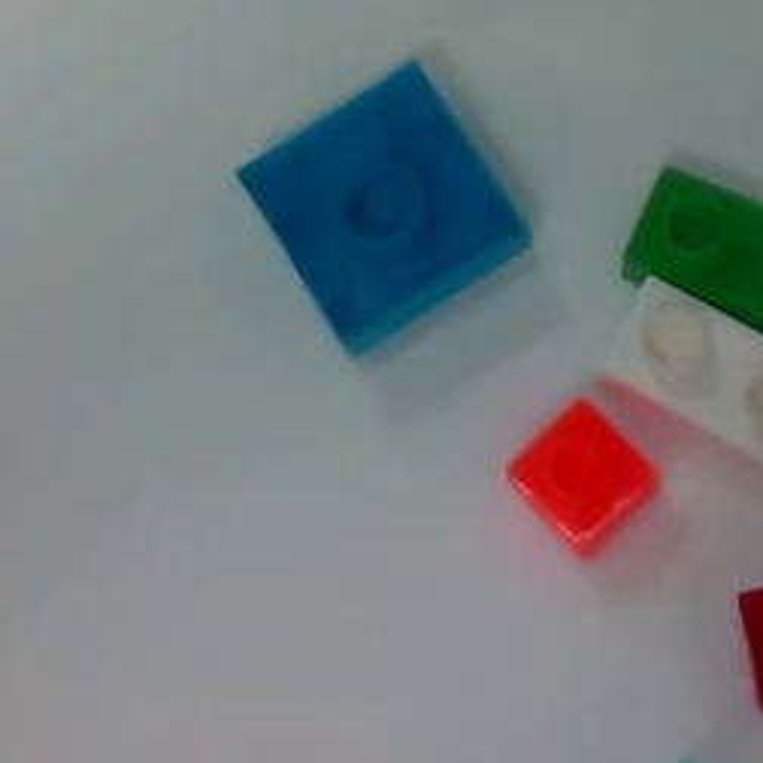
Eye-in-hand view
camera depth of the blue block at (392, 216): 10 inches
